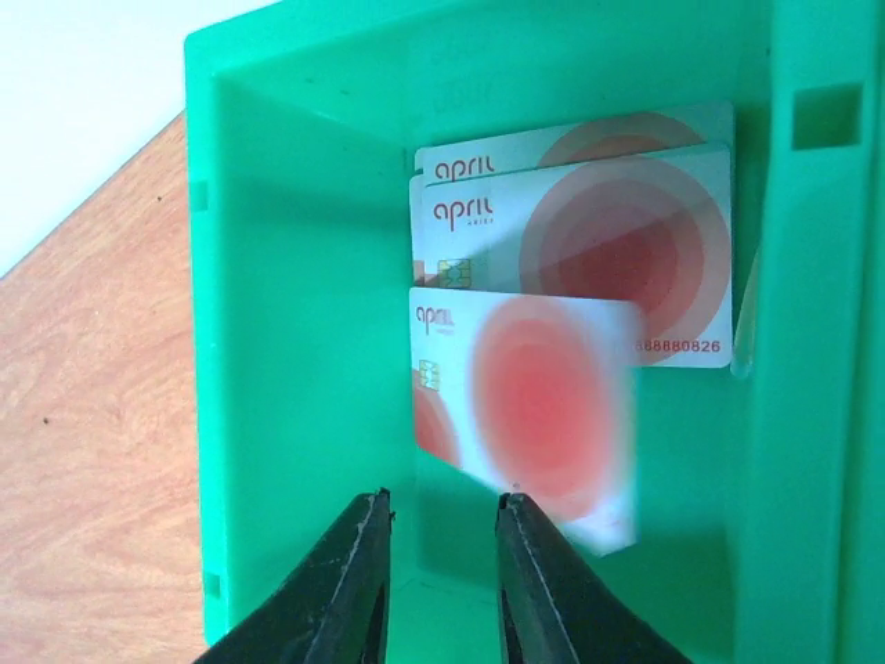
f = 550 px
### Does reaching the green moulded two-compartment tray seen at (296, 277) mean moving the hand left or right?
left

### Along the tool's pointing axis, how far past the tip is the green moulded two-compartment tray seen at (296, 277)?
about 57 millimetres

